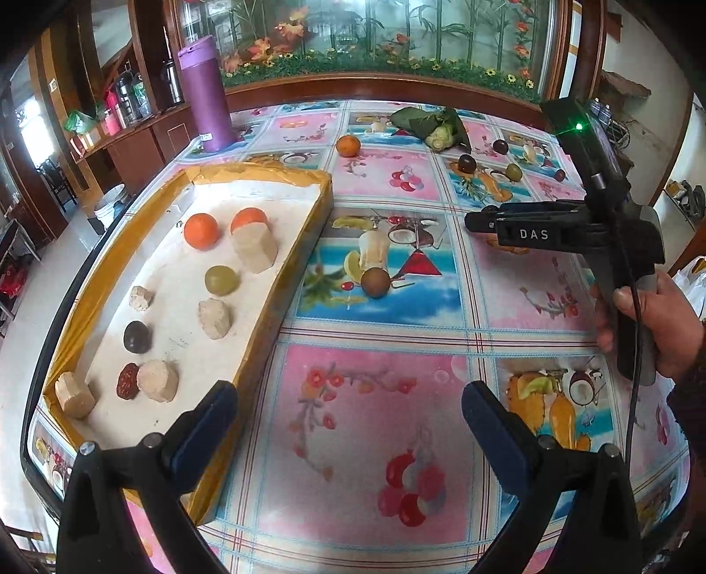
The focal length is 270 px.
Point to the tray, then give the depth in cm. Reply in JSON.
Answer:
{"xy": [264, 170], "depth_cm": 24.3}

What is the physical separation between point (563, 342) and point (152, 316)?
0.352m

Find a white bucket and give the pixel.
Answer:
[108,205]

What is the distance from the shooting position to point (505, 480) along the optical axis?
0.063 m

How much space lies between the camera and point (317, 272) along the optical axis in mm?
215

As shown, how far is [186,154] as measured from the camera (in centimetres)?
37.7

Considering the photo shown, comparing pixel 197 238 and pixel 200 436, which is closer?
pixel 200 436

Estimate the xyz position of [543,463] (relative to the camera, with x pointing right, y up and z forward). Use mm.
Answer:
(57, -46, 53)

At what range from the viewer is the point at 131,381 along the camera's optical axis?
149mm

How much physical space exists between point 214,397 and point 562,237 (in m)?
0.197

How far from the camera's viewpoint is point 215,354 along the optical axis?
175 millimetres

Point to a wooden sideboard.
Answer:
(132, 146)

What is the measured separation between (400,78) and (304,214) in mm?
1086

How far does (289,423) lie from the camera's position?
15.1cm

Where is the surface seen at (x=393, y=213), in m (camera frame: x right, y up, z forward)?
(0.044, 0.088, 0.252)

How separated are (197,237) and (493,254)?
27.3 centimetres

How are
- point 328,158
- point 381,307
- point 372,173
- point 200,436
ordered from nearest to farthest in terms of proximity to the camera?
point 200,436 < point 381,307 < point 372,173 < point 328,158

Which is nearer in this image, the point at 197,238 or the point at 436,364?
the point at 436,364

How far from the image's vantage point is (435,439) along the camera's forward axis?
0.142 m

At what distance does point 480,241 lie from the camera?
0.232 m
